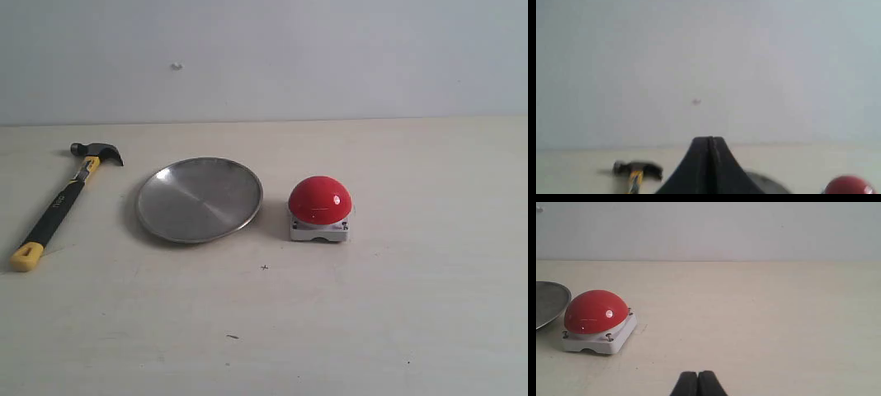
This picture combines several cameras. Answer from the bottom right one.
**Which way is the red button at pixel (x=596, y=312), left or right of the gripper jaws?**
Left, as far as I can tell.

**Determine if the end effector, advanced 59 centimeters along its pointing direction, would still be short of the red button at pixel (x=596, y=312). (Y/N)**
N.

